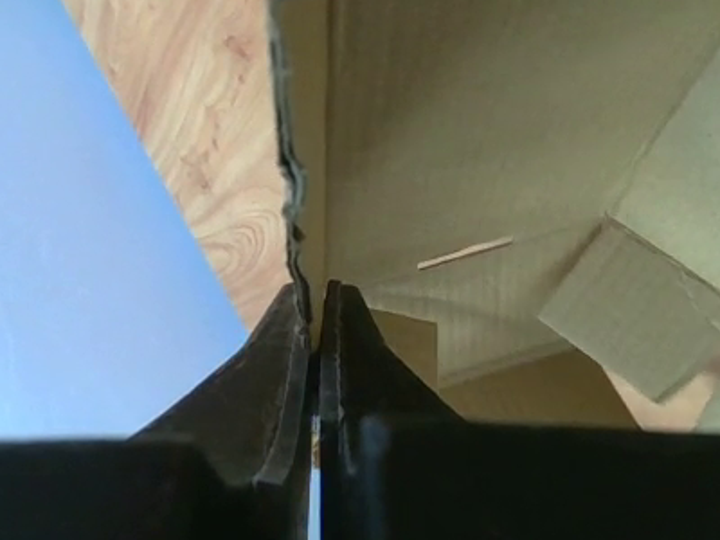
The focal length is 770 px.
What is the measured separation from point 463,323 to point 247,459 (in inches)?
7.55

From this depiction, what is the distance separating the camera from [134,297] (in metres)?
0.712

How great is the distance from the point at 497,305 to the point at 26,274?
1.842 feet

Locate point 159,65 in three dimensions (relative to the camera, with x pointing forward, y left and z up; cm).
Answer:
(53.3, 14.3, 14.5)

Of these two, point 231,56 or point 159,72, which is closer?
point 231,56

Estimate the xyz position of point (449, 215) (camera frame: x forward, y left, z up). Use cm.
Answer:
(18.3, -2.1, 1.3)

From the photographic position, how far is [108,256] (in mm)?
707

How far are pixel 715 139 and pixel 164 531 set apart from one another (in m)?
0.190

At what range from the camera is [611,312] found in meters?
0.249

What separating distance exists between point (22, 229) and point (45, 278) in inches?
1.93

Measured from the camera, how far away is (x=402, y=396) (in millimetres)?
90

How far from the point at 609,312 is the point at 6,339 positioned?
1.886 ft

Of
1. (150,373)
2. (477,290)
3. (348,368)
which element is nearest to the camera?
(348,368)

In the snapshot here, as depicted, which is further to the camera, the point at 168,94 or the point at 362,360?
the point at 168,94

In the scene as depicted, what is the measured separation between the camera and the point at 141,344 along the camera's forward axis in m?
0.711

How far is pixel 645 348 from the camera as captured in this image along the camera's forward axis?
0.249 m

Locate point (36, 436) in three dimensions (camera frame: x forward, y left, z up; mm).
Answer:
(670, 283, -145)

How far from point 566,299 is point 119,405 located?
1.780 feet

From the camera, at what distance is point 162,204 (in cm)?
72.9

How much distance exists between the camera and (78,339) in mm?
691

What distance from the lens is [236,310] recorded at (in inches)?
29.29

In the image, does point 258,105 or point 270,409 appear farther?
point 258,105

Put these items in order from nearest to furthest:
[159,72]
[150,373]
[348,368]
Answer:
[348,368]
[159,72]
[150,373]
